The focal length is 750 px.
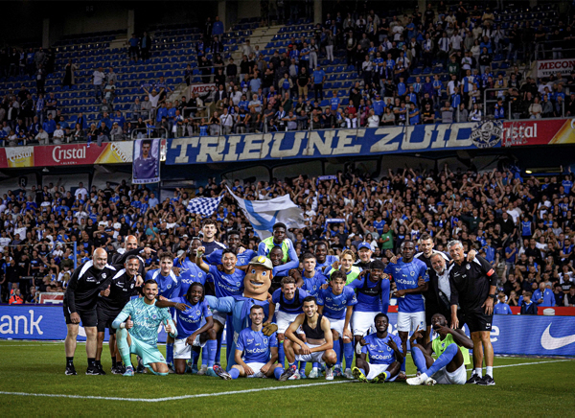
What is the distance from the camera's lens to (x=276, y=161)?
3019cm

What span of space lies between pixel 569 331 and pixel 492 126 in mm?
10208

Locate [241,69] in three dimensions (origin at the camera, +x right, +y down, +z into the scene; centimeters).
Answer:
(-191, -586, 3145)

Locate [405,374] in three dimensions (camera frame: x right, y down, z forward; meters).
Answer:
(1.87, 2.62, 11.84)

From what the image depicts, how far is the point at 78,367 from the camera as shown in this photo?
13.0 m

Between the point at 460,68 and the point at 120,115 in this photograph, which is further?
the point at 120,115

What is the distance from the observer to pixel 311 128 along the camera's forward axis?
27344 millimetres

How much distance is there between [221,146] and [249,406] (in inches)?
818

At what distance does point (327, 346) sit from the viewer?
11320 millimetres

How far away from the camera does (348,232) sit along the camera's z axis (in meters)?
24.1

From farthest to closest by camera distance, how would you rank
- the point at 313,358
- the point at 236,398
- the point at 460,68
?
1. the point at 460,68
2. the point at 313,358
3. the point at 236,398

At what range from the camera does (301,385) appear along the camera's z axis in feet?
34.3

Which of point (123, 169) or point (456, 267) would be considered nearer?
point (456, 267)

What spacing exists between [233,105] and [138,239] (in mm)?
6559

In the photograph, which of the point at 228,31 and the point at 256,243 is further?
the point at 228,31

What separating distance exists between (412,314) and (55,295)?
13952 mm

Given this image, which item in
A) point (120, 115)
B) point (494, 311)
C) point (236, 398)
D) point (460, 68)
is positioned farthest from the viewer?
point (120, 115)

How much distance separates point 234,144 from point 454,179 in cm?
844

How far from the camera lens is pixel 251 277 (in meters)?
12.0

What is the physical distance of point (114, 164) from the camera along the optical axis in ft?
105

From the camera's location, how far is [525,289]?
20.1 meters

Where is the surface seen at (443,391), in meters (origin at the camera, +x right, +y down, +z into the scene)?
(2.09, 2.45, 10.04)

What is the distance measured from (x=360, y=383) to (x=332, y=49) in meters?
21.9
